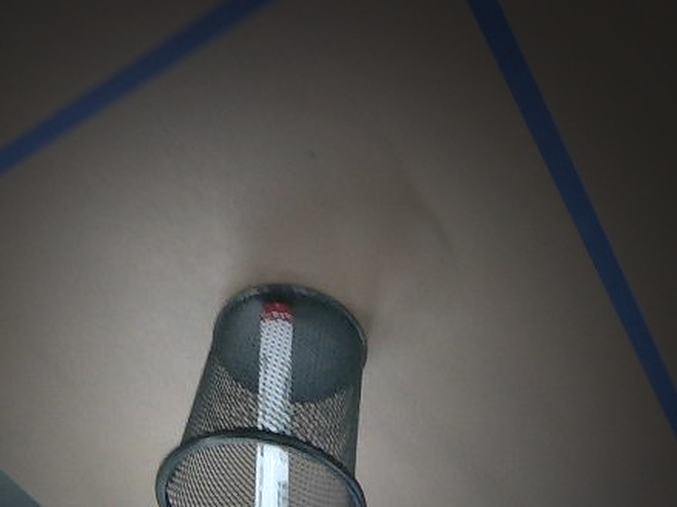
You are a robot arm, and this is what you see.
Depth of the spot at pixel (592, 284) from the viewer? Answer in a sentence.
Judging by eye, the spot at pixel (592, 284) is 35.5 cm from the camera.
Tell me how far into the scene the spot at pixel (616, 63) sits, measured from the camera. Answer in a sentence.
The distance from the camera to the spot at pixel (616, 63) comes out to 29.6 cm.
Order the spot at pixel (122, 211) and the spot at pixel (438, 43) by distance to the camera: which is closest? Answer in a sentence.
Between the spot at pixel (122, 211) and the spot at pixel (438, 43), the one more in the foreground is the spot at pixel (438, 43).
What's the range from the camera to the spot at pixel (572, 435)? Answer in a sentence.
In this image, the depth of the spot at pixel (572, 435) is roughly 41.2 cm.
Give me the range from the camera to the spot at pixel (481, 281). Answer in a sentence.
The z-distance from the camera to the spot at pixel (481, 281) is 36.2 cm.
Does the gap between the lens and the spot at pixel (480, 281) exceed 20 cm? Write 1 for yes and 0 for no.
1
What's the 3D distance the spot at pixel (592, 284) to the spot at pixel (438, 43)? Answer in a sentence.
The straight-line distance between the spot at pixel (592, 284) and the spot at pixel (438, 43) is 14.2 cm.
